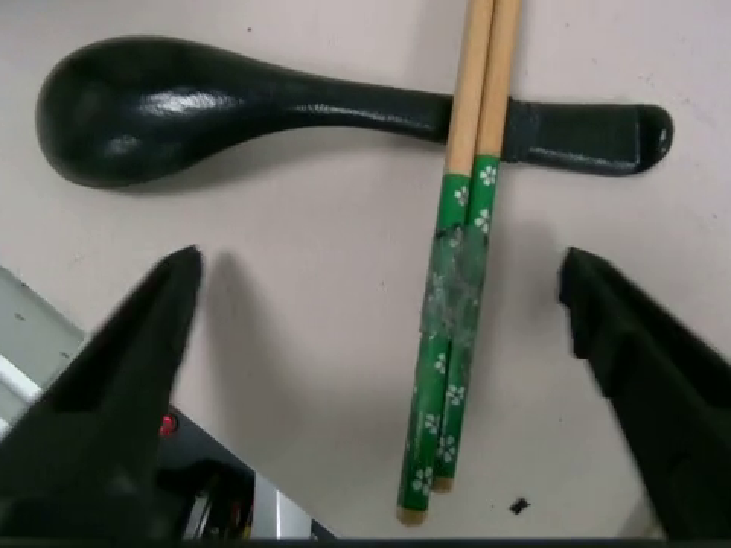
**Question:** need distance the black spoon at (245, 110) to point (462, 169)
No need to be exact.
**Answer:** I get 0.05 m.

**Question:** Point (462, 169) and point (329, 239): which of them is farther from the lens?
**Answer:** The more distant is point (329, 239).

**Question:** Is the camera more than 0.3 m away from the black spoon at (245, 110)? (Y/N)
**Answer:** N.

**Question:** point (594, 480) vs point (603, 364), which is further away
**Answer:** Point (594, 480) is the more distant one.

